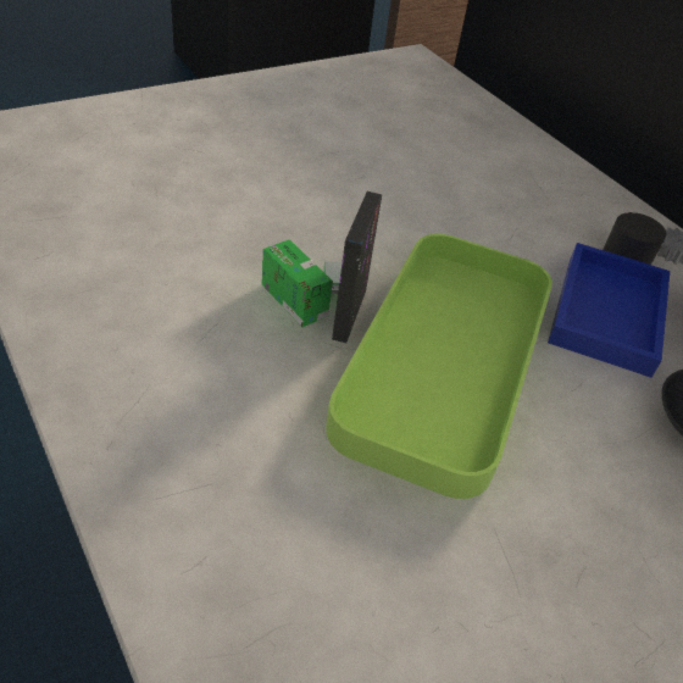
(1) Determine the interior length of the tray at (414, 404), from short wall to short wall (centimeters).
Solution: 29 cm
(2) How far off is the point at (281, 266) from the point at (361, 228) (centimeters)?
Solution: 10 cm
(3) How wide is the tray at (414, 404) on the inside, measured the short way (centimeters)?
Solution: 14 cm
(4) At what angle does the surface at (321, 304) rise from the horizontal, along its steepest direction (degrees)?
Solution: 90 degrees
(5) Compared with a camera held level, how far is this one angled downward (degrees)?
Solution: 45 degrees
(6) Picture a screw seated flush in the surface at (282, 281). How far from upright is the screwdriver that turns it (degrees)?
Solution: 90 degrees
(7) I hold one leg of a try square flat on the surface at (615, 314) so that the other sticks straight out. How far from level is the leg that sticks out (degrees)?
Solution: 90 degrees
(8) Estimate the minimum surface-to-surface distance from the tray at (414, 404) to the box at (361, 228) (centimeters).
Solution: 2 cm
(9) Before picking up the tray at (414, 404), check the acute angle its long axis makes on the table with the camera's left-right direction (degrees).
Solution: 68 degrees
